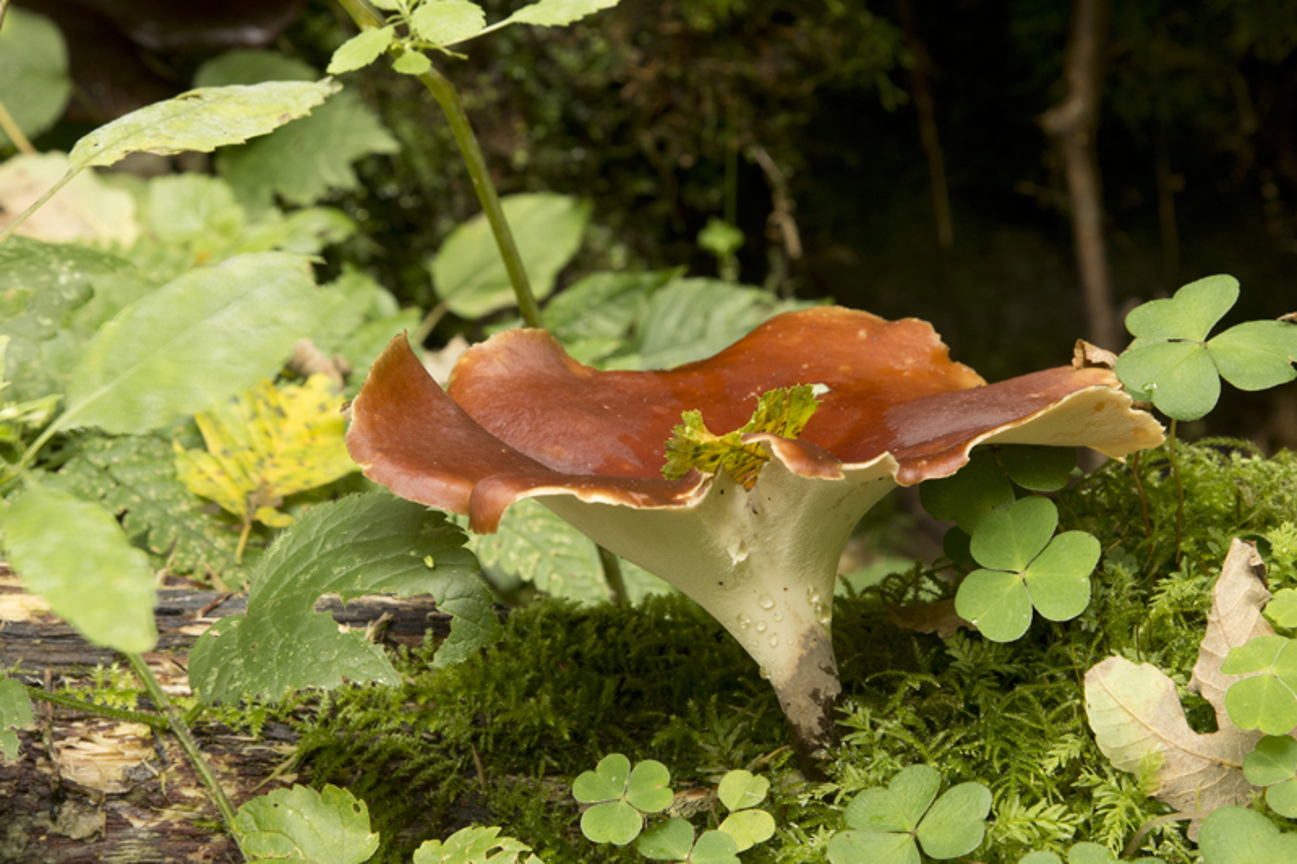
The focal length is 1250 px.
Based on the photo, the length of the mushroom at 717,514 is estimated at 14 cm.
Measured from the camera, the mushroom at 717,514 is 21 cm away.
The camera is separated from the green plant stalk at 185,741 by 22 cm.
